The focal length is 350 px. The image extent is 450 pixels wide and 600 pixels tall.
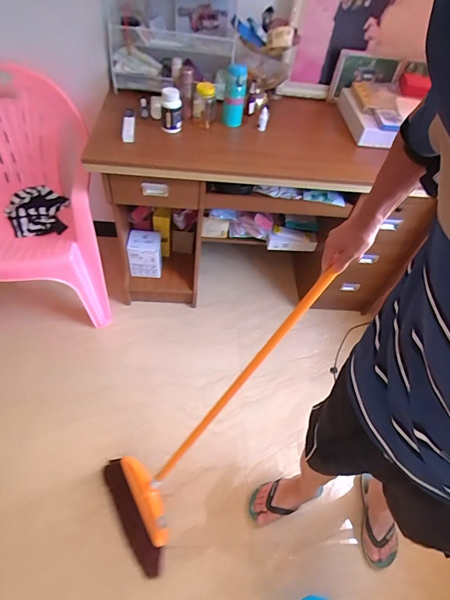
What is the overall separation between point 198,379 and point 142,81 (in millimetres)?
1120

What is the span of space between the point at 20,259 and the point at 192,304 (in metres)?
0.696

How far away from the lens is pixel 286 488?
3.748 feet

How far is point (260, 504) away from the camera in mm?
1115

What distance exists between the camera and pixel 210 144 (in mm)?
1094

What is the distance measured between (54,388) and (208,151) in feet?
3.348

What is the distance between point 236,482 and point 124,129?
117.2cm

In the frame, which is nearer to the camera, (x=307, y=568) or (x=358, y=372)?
(x=358, y=372)

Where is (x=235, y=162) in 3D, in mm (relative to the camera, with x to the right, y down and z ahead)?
(32, -420, 1061)

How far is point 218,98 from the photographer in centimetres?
111.9

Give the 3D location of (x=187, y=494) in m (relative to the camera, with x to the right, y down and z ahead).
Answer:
(-0.125, 0.637, 1.140)

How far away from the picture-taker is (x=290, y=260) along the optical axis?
1546 mm

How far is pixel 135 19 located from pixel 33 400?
135.4cm

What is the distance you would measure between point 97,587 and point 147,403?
1.805 ft

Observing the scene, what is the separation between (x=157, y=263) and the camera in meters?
1.434

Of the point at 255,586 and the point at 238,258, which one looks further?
the point at 238,258

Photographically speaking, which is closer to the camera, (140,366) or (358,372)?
(358,372)

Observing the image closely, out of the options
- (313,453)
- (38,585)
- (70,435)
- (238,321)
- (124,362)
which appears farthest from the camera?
(238,321)

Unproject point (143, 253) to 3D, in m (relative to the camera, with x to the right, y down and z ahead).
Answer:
(-0.329, -0.186, 1.392)

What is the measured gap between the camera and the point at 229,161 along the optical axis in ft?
3.496

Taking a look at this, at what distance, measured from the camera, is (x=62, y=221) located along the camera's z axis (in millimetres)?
1312

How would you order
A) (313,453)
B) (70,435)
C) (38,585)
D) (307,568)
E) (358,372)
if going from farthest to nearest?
(70,435) → (307,568) → (38,585) → (313,453) → (358,372)

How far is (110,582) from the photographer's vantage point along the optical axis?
102.1cm
